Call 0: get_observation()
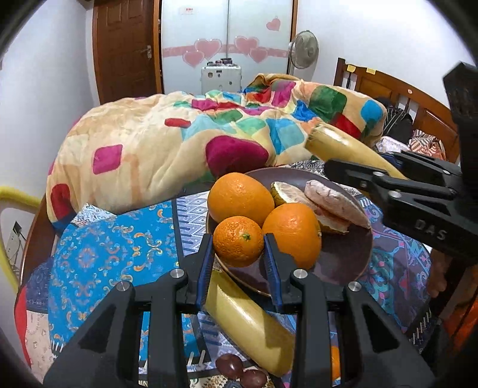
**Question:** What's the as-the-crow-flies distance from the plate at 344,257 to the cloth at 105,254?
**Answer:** 274 millimeters

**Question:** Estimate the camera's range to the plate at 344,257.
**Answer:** 165 millimeters

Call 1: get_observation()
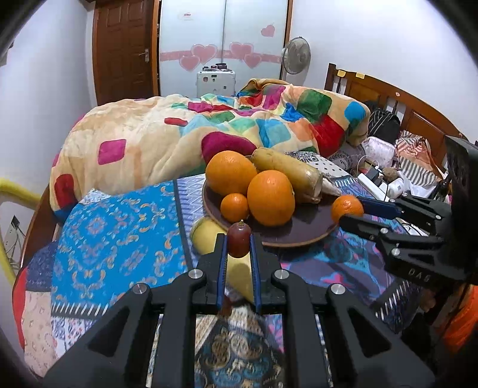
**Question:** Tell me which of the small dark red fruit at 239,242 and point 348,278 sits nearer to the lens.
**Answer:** the small dark red fruit at 239,242

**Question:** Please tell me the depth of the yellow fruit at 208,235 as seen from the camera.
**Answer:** 172 millimeters

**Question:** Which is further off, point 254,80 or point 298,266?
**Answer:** point 254,80

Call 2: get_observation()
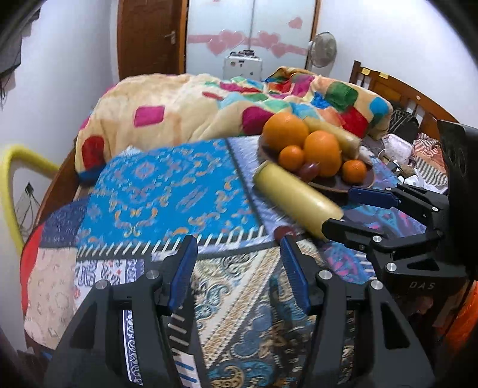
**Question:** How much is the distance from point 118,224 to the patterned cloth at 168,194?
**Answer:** 69 millimeters

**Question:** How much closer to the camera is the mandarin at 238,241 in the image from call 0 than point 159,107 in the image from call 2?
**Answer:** 360 millimeters

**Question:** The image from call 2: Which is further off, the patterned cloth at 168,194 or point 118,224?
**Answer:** the patterned cloth at 168,194

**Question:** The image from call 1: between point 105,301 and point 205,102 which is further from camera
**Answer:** point 205,102

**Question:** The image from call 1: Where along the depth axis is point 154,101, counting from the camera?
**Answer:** 761 millimeters

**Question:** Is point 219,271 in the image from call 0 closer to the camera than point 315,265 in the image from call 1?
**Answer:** yes

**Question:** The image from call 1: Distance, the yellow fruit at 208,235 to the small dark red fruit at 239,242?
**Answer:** 65 millimeters

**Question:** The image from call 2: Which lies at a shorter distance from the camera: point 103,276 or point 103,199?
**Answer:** point 103,276

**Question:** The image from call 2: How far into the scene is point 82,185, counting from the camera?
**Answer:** 432 millimeters

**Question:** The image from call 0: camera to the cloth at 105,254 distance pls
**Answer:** 169 millimeters

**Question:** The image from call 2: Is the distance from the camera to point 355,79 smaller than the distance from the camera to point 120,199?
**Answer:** no

